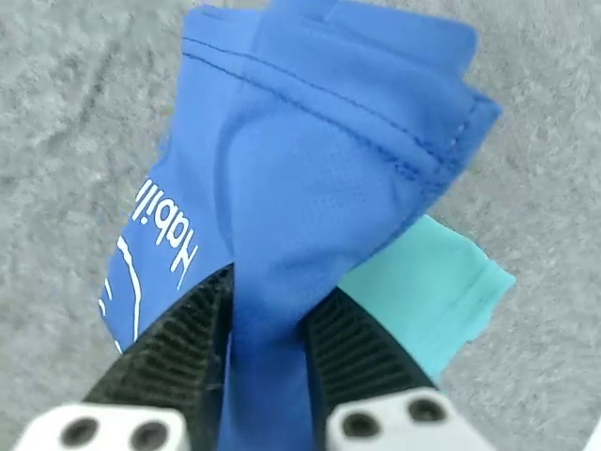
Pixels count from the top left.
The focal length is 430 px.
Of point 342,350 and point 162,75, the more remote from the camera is point 162,75.
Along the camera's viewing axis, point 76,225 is twenty-four centimetres out.
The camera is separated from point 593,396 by thirty-nine centimetres.
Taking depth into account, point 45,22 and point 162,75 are six centimetres apart.
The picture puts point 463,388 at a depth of thirty-four centimetres.
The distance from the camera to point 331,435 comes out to seven centimetres.
